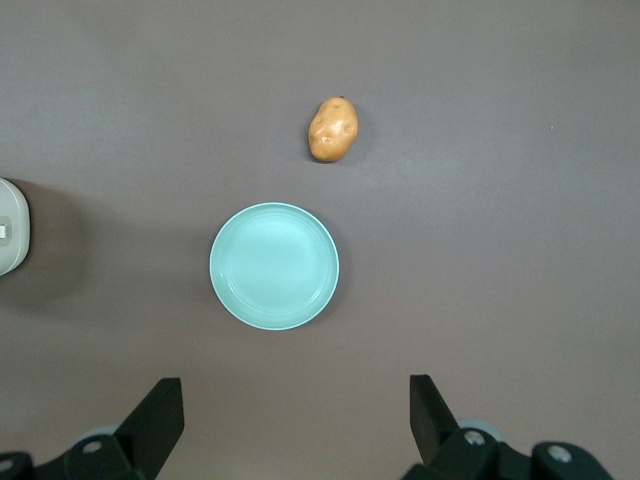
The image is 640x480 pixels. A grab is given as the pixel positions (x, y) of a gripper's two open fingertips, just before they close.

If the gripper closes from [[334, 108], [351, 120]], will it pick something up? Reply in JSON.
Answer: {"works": false, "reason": "too_narrow"}

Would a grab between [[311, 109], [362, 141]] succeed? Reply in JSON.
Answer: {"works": true}

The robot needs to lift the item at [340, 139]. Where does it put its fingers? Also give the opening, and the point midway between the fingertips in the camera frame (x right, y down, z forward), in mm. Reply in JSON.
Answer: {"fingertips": [[308, 116], [358, 146]], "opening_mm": 86, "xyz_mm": [13, -159, 563]}

